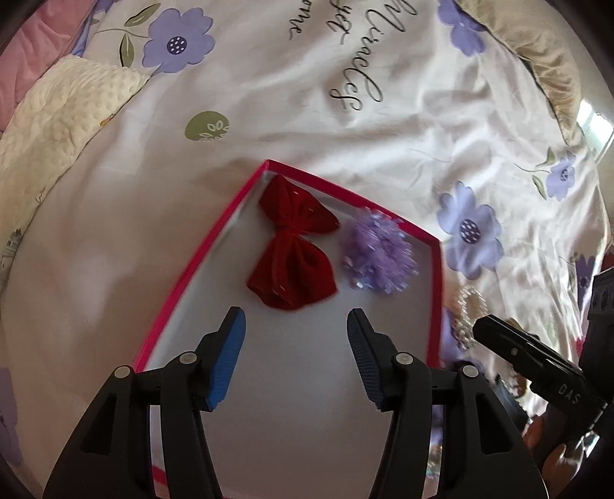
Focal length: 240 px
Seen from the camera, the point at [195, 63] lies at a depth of 267 mm.
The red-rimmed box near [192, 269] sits 159 mm from the camera.
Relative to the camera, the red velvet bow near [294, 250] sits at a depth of 192 mm.
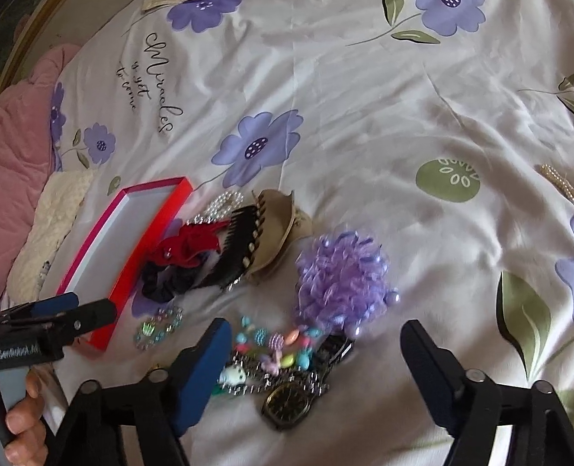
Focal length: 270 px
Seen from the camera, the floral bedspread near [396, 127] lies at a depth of 312 mm.
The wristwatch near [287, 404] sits 150 mm from the camera.
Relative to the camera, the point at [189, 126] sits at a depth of 501 mm.
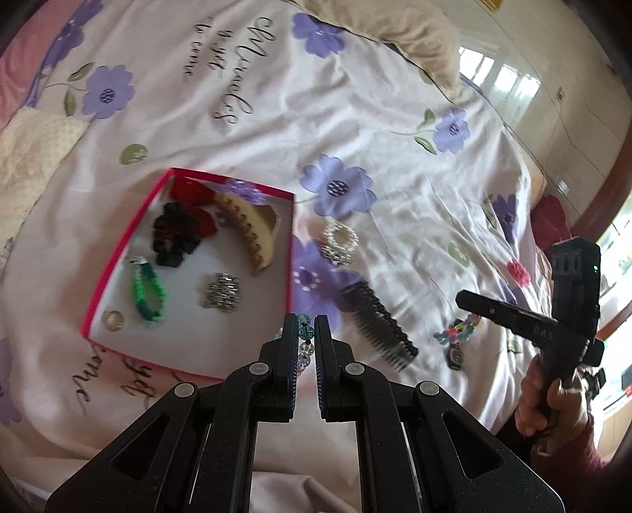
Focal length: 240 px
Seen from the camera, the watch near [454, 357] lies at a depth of 286 mm.
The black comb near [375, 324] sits 304 mm from the camera.
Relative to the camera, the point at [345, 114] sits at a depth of 492 mm.
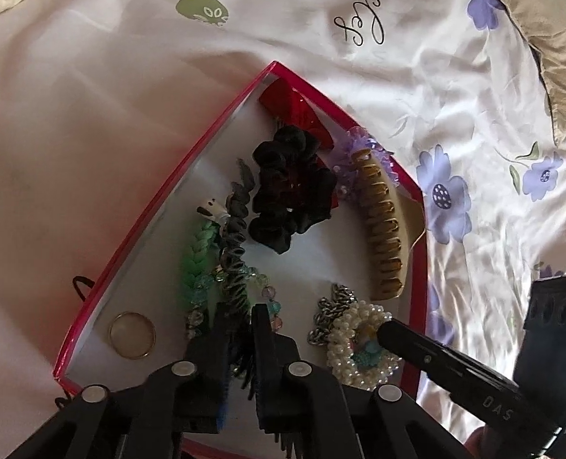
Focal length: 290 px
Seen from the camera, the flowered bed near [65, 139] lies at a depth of 129 mm.
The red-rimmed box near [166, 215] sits 148 mm from the camera.
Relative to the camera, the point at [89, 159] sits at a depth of 135 mm.
